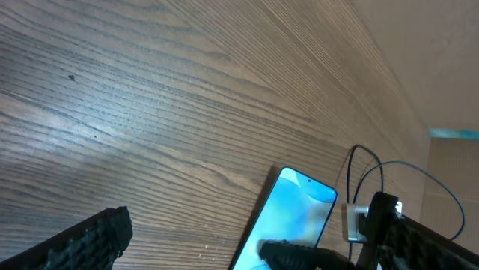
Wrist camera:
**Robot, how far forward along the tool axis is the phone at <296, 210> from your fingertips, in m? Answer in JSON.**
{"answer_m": 0.175}

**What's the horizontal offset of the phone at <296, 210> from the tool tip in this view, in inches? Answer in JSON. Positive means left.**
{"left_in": -3.0}

